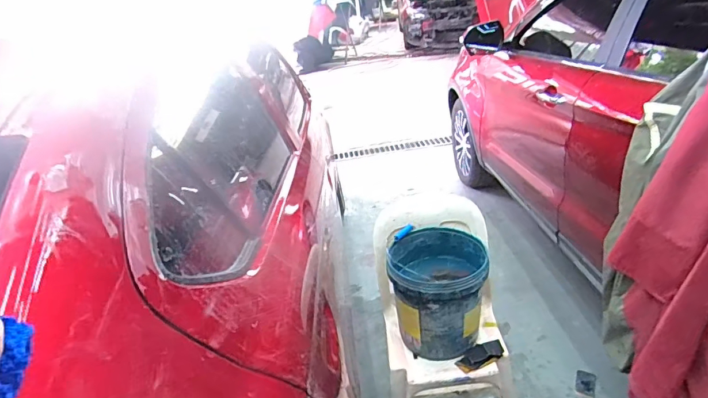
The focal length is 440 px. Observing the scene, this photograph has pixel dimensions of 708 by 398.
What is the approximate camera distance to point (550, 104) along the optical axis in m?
1.841

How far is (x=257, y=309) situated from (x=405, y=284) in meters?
0.674

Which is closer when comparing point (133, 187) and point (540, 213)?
point (133, 187)

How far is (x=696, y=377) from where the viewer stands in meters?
0.994

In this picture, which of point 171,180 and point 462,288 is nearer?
point 171,180

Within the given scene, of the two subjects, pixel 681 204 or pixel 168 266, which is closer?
pixel 168 266

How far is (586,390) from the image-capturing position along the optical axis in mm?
1651

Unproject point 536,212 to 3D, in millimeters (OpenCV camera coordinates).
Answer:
(908, 67, 2106)

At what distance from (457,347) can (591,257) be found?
772 mm

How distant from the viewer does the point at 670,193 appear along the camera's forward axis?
1.025 meters

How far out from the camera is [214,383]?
527 mm

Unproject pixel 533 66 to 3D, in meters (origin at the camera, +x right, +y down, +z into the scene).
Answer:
(1.099, -0.811, 2.576)

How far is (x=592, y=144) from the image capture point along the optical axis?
165.6 centimetres

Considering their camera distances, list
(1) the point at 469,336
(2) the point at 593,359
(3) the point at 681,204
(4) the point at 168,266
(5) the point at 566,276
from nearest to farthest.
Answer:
(4) the point at 168,266 → (3) the point at 681,204 → (1) the point at 469,336 → (2) the point at 593,359 → (5) the point at 566,276

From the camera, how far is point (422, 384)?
4.264ft

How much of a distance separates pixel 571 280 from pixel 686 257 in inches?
53.73

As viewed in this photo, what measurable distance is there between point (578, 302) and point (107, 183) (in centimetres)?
210.8

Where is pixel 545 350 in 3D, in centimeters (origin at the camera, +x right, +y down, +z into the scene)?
(84.8, 66.8, 187.5)

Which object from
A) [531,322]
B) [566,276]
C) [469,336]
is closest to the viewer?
[469,336]

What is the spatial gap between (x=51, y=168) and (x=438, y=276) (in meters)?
1.127

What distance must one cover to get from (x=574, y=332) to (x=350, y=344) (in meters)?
1.164

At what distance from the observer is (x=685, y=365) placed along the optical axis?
39.11 inches

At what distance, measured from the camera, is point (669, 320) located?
101.1 centimetres
